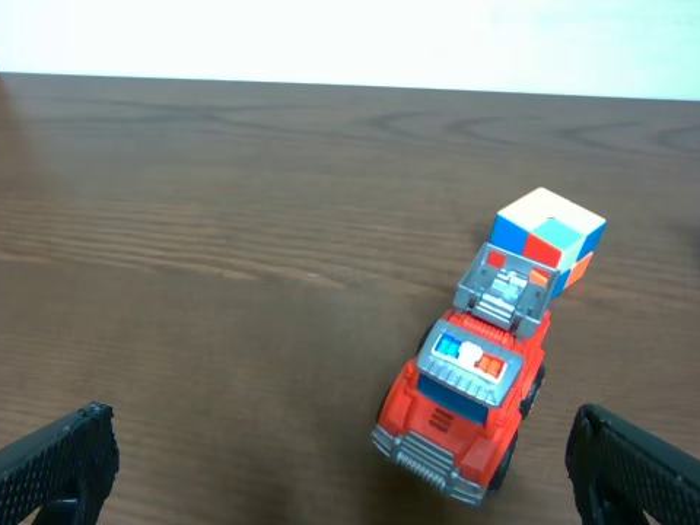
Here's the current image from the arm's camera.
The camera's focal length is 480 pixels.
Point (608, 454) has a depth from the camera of 0.086 m.
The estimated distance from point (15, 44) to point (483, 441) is 0.728 m.
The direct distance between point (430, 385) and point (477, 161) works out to 0.303 m.
